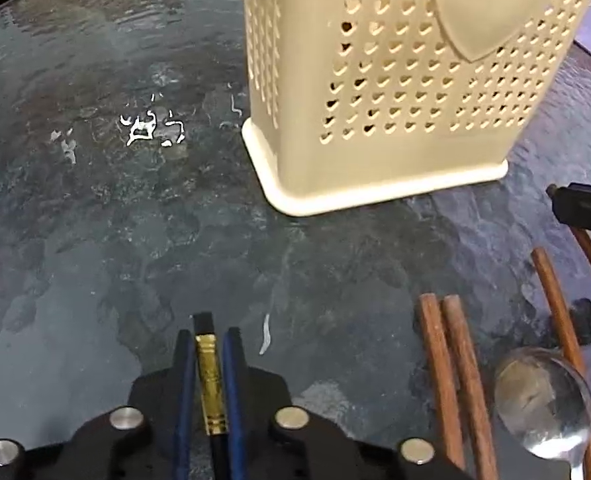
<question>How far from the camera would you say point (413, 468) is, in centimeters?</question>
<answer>Approx. 7 cm</answer>
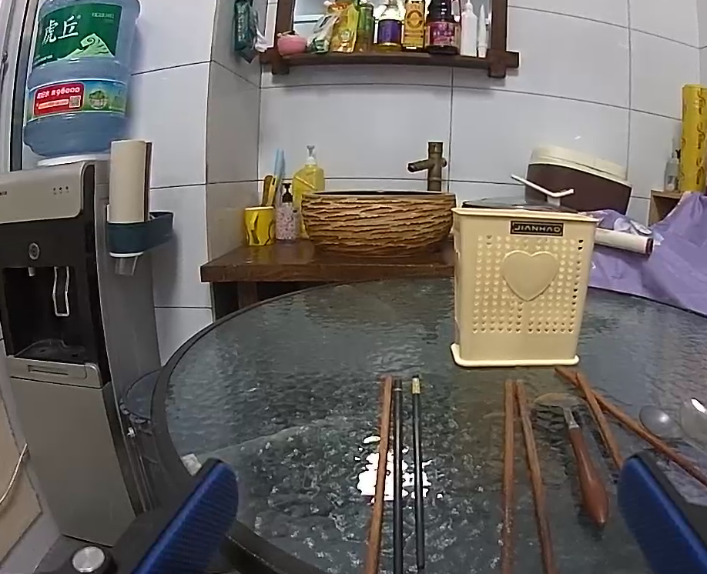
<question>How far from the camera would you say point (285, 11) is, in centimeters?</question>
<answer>Approx. 132 cm</answer>
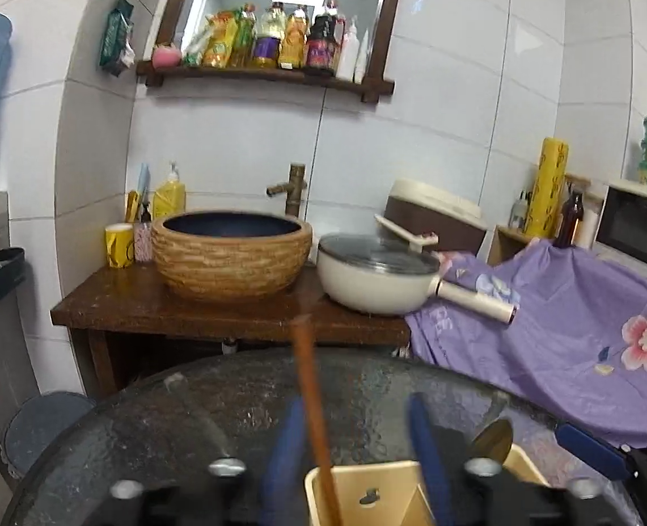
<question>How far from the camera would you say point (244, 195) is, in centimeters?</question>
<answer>Approx. 105 cm</answer>
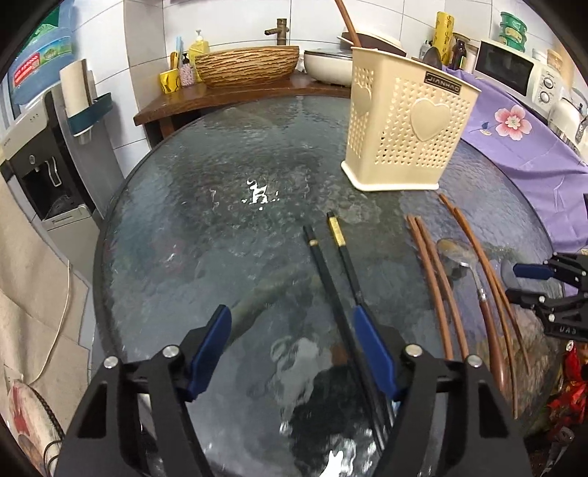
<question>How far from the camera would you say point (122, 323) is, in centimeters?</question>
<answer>Approx. 14 cm</answer>
